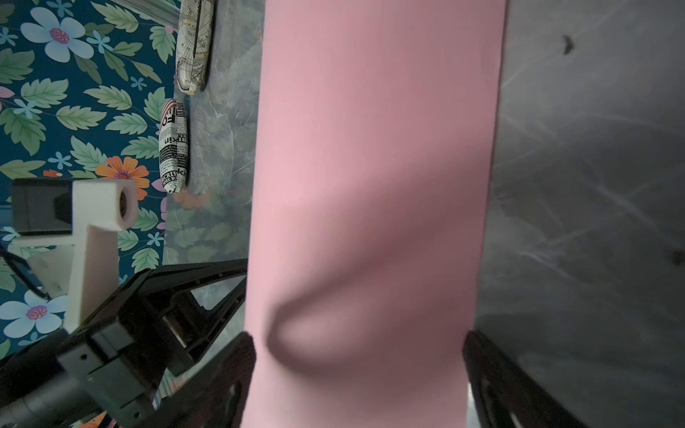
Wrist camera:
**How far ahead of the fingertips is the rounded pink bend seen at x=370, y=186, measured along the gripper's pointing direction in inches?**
0.9

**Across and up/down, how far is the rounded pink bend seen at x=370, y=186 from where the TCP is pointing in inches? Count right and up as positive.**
(0.2, 2.1)

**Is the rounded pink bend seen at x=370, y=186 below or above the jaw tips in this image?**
above

